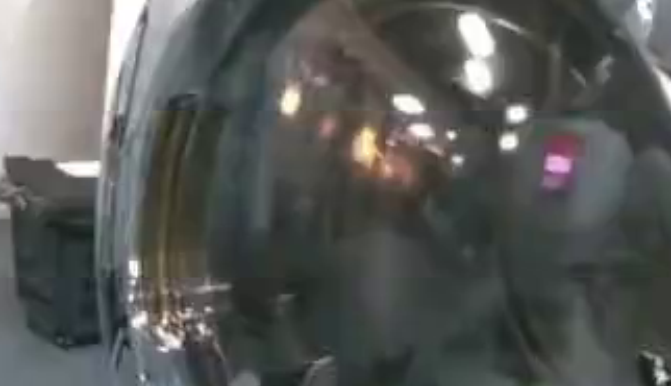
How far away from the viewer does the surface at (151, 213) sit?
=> Somewhere near 20.7 inches.
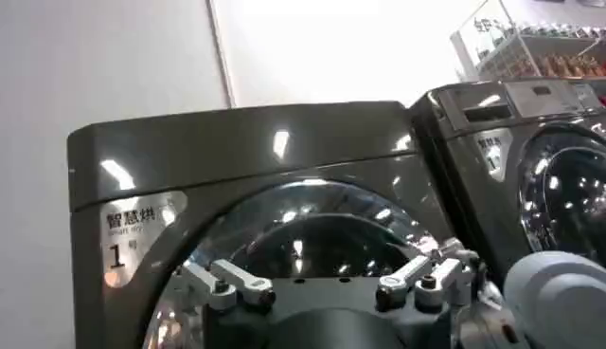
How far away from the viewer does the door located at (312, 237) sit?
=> Somewhere near 20.0 inches.
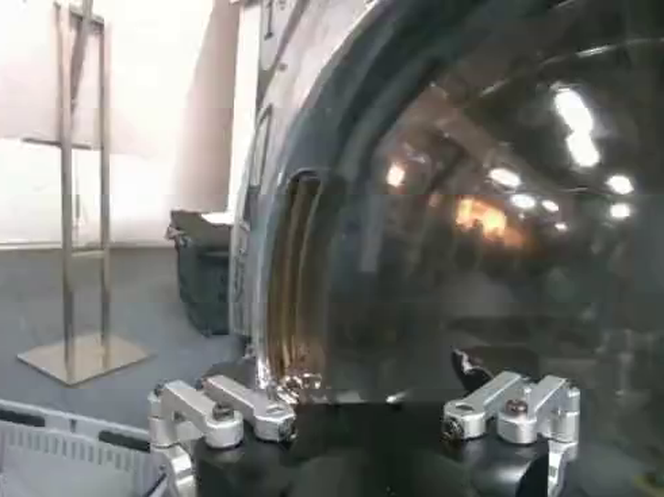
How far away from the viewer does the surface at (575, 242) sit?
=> Somewhere near 9.7 inches.
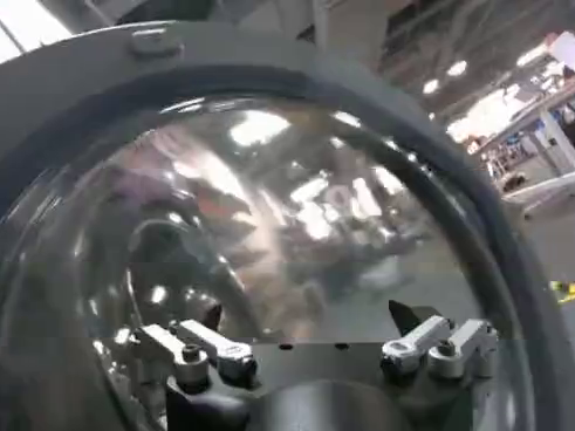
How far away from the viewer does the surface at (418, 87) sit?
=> Somewhere near 297.8 inches.
